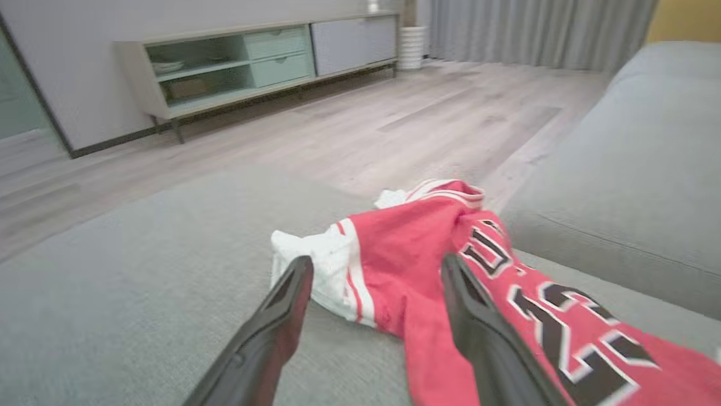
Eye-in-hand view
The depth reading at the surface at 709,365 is 17 cm.
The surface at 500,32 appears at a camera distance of 318 cm.
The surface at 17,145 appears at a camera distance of 214 cm.
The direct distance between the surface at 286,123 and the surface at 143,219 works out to 168 cm.
